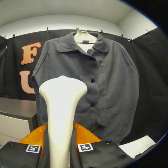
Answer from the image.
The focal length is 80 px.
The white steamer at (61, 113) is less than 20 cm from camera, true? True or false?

true

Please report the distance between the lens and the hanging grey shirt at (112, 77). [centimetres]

33.9 cm or so.

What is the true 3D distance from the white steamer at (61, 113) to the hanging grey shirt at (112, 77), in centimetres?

Around 28.2 cm.

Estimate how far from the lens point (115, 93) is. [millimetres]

I'd say 329 mm.

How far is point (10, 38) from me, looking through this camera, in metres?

About 0.830 m.

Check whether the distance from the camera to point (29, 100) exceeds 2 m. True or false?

false

